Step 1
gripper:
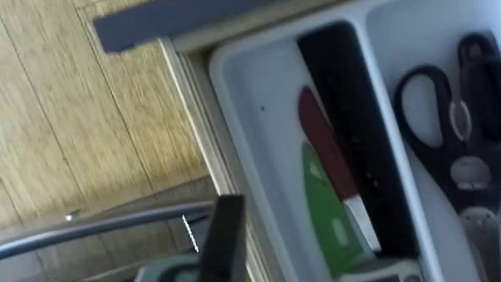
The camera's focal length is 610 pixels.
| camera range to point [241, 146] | 392 millimetres |
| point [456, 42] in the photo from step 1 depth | 403 millimetres |
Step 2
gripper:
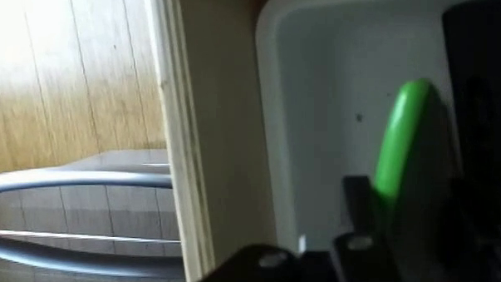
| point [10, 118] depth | 1563 millimetres |
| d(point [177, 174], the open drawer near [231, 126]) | 25 millimetres |
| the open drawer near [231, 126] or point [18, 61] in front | The open drawer near [231, 126] |
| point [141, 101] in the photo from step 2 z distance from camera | 1336 millimetres |
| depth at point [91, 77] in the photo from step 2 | 1395 millimetres |
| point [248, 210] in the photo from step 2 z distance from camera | 210 millimetres |
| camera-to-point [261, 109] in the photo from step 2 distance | 219 millimetres |
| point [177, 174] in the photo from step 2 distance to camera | 192 millimetres |
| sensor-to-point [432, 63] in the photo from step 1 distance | 406 millimetres |
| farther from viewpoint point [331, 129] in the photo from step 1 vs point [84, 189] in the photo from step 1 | Point [84, 189] in the photo from step 1 |
